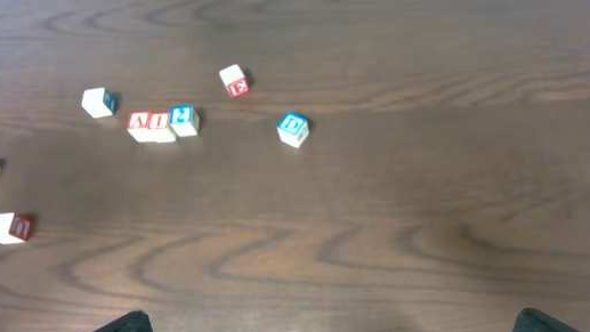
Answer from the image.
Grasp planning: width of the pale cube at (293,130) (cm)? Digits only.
4.1
